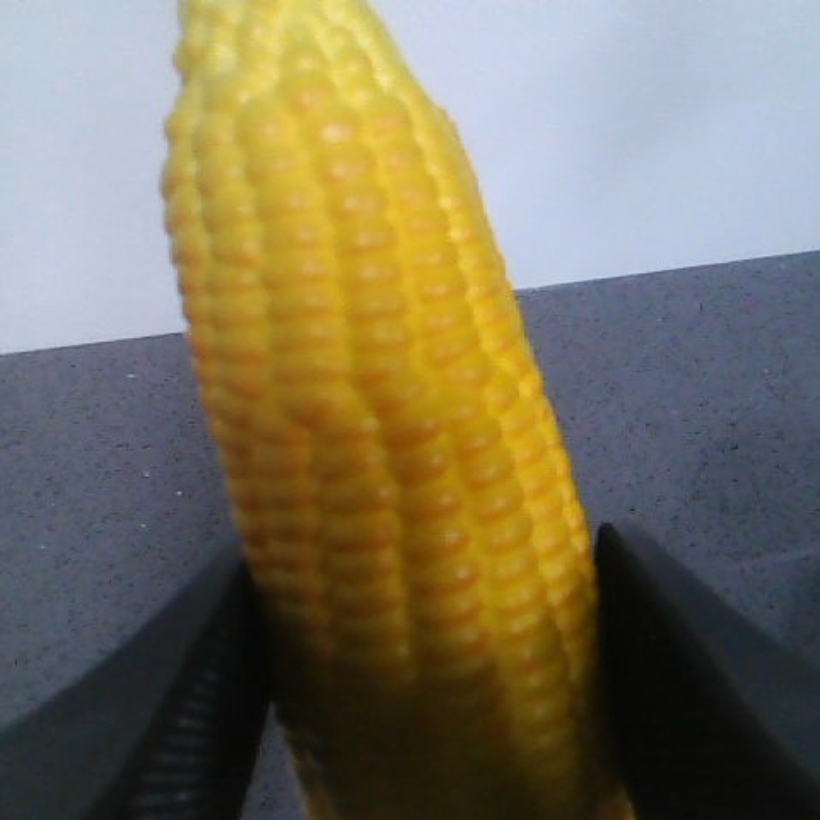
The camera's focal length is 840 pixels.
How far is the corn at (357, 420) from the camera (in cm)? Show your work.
Real size ≈ 3.9 cm
Endpoints: (221, 454), (538, 377)
Size in pixels = √((538 - 221)² + (454 - 377)²) = 326 px
Depth = focal length × real size / size in pixels = 840 × 3.9 / 326 = 10.0 cm
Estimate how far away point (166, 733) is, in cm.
7.0
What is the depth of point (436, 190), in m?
0.094
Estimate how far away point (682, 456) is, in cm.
55.4
